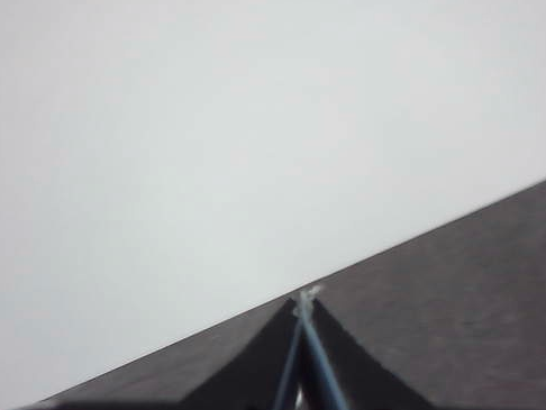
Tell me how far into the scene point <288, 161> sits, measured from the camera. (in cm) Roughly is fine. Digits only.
78
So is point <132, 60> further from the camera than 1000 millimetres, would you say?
no
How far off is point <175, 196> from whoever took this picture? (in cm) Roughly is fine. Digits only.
81
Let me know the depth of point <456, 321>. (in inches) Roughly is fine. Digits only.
21
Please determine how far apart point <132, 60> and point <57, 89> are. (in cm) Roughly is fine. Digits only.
12
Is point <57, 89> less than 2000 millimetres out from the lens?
yes
